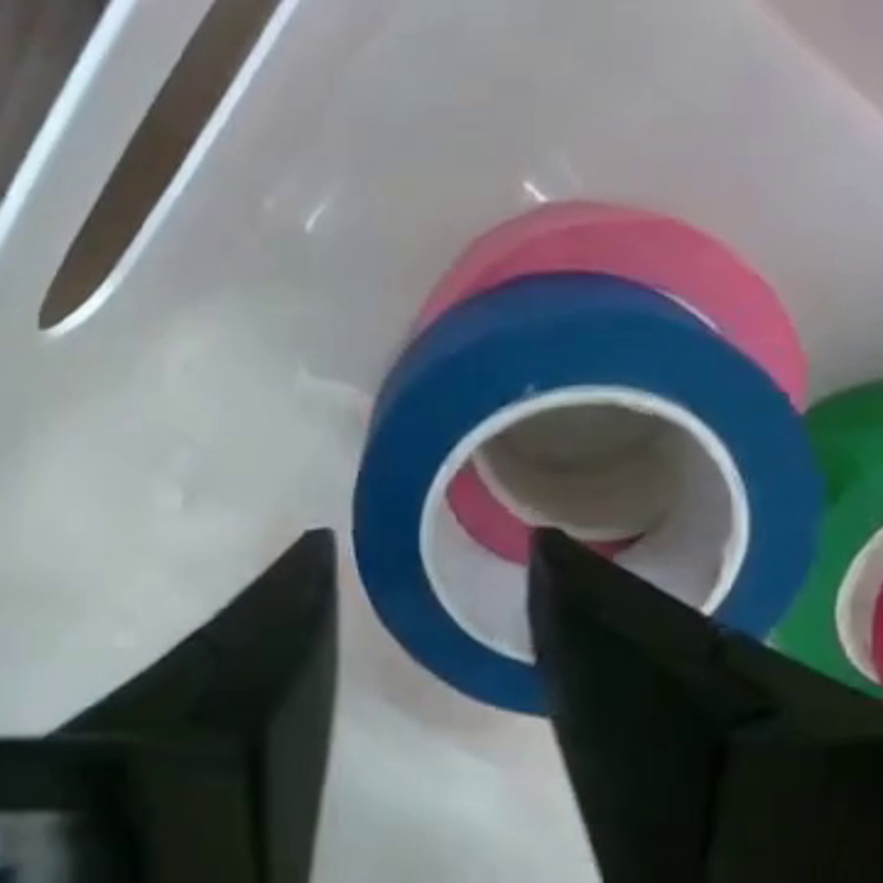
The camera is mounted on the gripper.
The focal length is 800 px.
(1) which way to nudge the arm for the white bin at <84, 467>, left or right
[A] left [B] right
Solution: A
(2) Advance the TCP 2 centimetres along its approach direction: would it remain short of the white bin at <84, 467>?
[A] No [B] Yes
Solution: B
